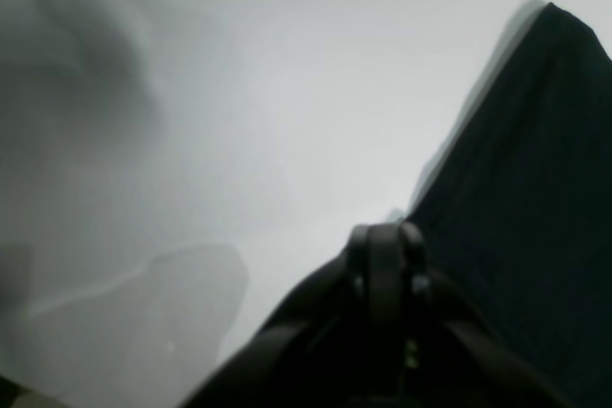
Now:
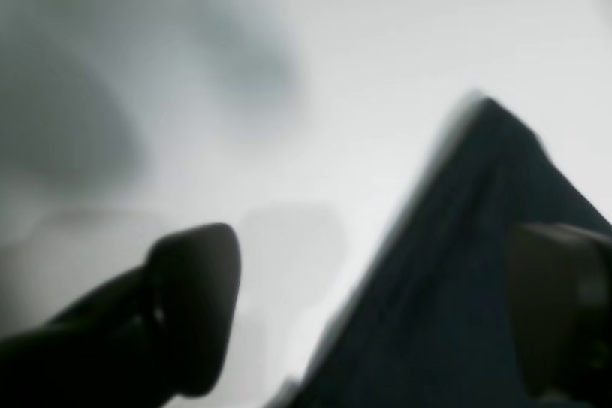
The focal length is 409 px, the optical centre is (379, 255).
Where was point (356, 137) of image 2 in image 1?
[442, 30]
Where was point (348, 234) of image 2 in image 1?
[438, 103]
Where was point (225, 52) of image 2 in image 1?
out of view
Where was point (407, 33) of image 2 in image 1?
out of view
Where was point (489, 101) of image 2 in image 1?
[549, 4]
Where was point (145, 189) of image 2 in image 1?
[298, 60]
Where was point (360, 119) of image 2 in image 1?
[444, 17]
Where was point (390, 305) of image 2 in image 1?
[473, 163]
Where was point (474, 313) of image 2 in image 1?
[545, 178]
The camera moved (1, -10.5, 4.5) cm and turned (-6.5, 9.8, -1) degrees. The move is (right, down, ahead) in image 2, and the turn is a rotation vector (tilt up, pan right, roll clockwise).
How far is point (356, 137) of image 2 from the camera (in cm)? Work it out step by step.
Match in image 1: (442, 30)
Lens distortion: small
Without the rotation = (442, 30) rotated by (6.5, -9.8, 1) degrees = (378, -31)
Shift in y = -31 − 137 = -168 px
Pixels from centre = -31 − 255 = -286 px
Depth = (focal length × move down − pixels from centre × move ahead) / shift = (409 × (-10.5) − (-286) × 4.5) / (-168) = (-4294.5 − (-1287)) / (-168) = -3007.5 / (-168) = 17.9 cm
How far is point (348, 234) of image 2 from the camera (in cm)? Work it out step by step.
Match in image 1: (438, 103)
Lens distortion: small
Without the rotation = (438, 103) rotated by (6.5, -9.8, 1) degrees = (372, 50)
Shift in y = 50 − 234 = -184 px
Pixels from centre = 50 − 255 = -205 px
Depth = (focal length × move down − pixels from centre × move ahead) / shift = (409 × (-10.5) − (-205) × 4.5) / (-184) = (-4294.5 − (-922.5)) / (-184) = -3372 / (-184) = 18.3 cm
